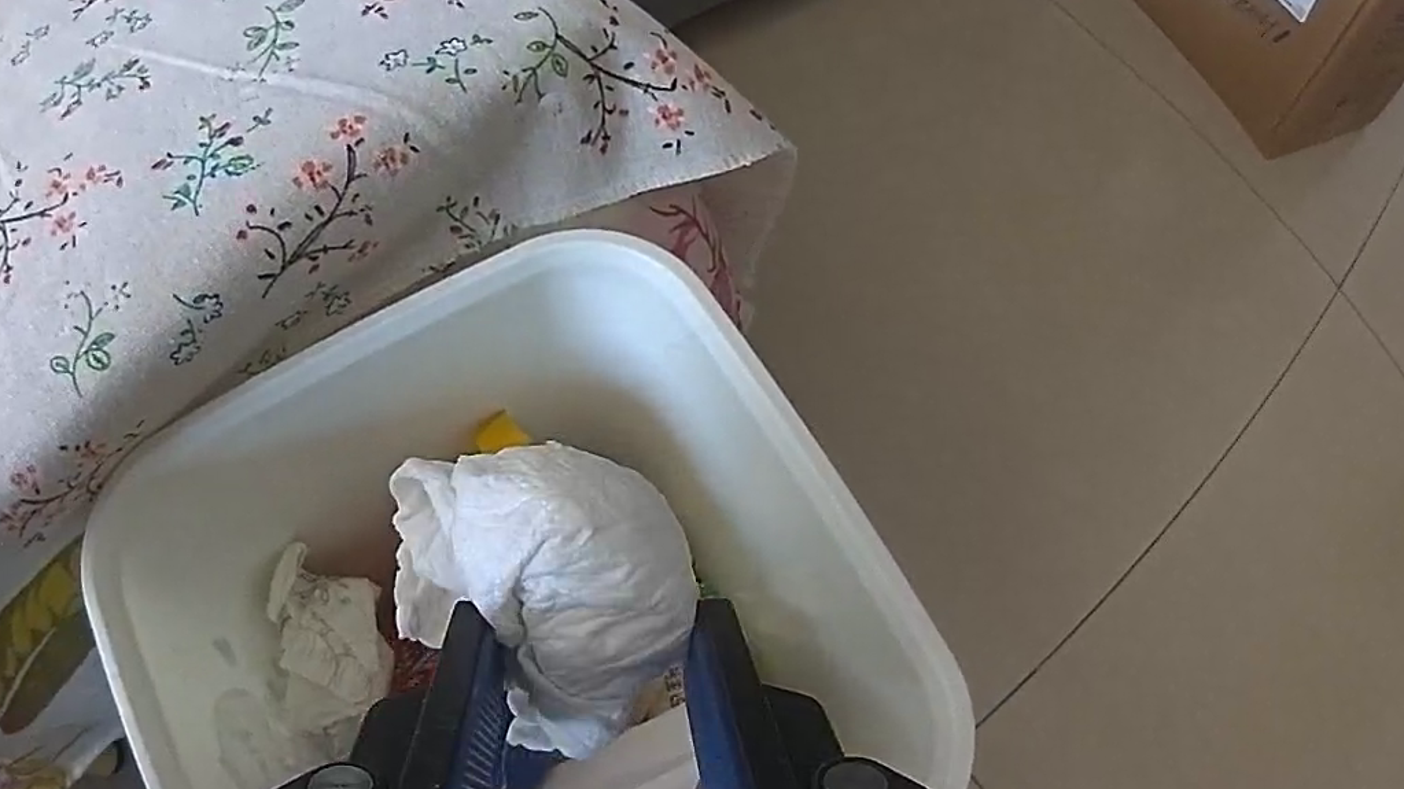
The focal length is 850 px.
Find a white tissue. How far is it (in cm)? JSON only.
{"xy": [559, 545], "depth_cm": 11.7}
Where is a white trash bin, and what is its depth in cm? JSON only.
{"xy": [597, 340], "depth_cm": 30.8}
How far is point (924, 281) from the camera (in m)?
0.57
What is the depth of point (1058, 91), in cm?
64.7
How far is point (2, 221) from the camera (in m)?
0.24
